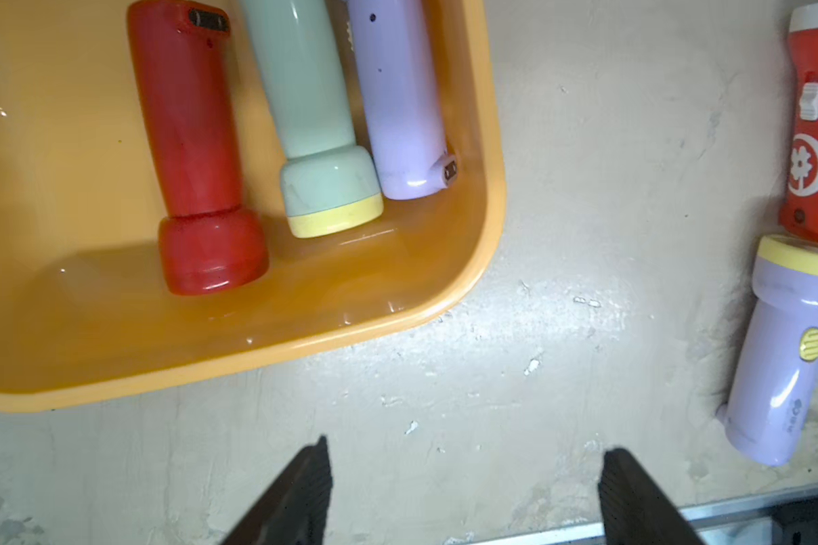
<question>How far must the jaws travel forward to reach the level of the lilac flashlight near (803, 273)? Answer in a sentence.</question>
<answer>To be level with the lilac flashlight near (803, 273), the gripper must still advance 14.0 centimeters.</answer>
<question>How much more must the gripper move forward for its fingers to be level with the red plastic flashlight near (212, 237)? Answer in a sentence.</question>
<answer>Along the gripper's pointing direction, the red plastic flashlight near (212, 237) lies ahead of the fingertips by 11.9 centimeters.</answer>
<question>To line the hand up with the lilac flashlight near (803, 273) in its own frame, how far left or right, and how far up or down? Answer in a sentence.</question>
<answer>In the tool frame, pointing the fingers straight at the lilac flashlight near (803, 273) calls for a shift of 17.7 centimeters to the right and 4.5 centimeters down.</answer>
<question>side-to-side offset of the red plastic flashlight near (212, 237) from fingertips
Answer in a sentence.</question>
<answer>The side-to-side move that centers the gripper on the red plastic flashlight near (212, 237) is 11.7 centimeters to the left.</answer>
